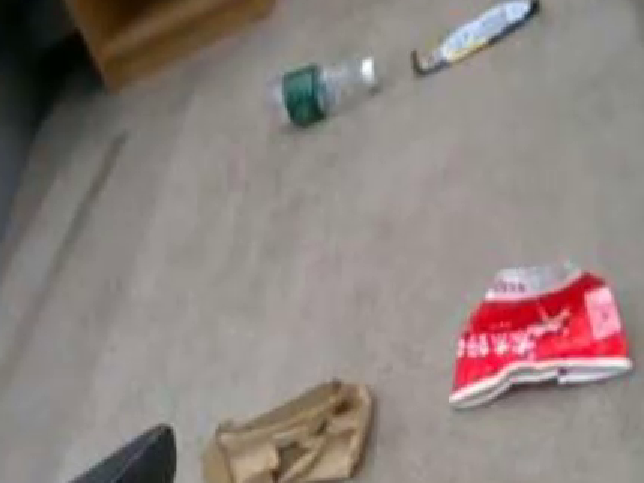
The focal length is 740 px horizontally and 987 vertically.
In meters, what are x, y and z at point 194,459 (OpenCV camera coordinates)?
(-0.135, 0.177, 0.810)

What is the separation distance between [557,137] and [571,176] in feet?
0.232

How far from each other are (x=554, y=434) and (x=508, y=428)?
4.4cm

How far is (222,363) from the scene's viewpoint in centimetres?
90.1

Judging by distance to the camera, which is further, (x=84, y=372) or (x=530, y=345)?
(x=84, y=372)

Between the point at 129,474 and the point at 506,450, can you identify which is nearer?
the point at 129,474

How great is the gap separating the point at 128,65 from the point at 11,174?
0.307 meters

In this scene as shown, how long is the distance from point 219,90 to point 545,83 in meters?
0.686

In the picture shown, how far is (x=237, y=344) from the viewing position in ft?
2.986

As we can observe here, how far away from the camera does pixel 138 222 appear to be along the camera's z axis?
1250 millimetres

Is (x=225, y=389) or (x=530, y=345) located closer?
(x=530, y=345)

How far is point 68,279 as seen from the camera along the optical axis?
1236 mm

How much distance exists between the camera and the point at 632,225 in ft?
2.402

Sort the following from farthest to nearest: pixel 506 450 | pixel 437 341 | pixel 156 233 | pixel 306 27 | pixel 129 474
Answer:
pixel 306 27, pixel 156 233, pixel 437 341, pixel 506 450, pixel 129 474

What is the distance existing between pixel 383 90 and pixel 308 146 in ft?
0.436

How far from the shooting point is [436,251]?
0.853 meters

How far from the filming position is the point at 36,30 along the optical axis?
1918 millimetres

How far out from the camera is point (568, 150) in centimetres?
86.3

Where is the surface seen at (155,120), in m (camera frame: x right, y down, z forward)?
(-0.315, -0.171, 1.516)

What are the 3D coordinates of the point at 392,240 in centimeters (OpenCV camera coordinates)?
(8.8, 0.0, 90.6)

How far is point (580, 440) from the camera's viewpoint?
596 millimetres

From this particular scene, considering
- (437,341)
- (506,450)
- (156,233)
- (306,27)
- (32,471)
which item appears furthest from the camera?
(306,27)

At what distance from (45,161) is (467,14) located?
0.914m
